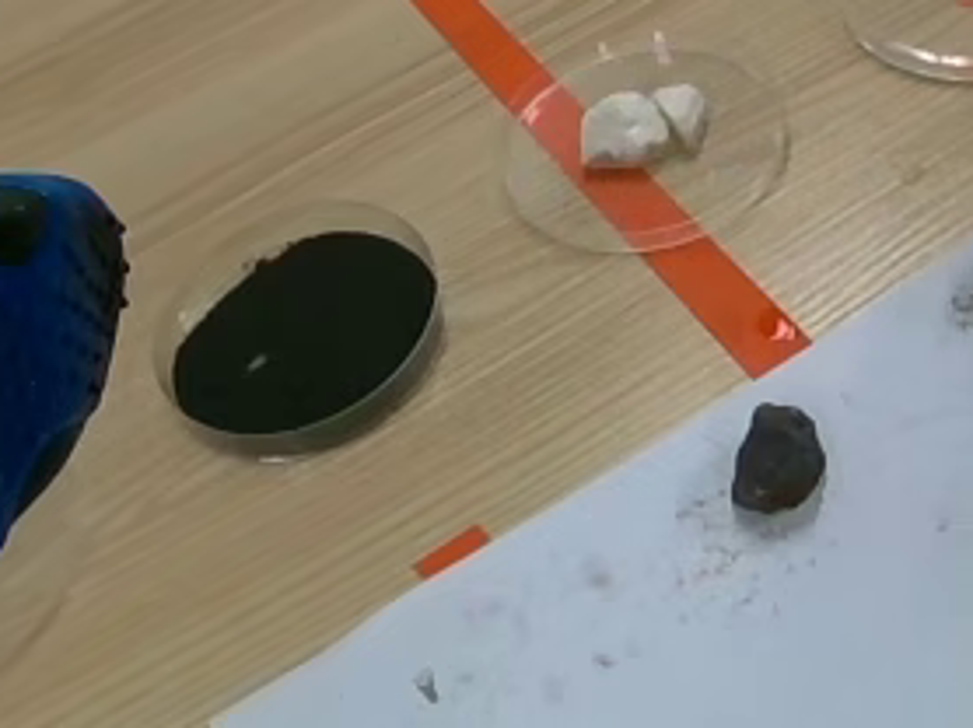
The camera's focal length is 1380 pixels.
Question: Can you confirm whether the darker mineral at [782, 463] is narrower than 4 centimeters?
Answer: Yes.

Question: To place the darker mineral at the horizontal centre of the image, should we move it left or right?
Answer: left

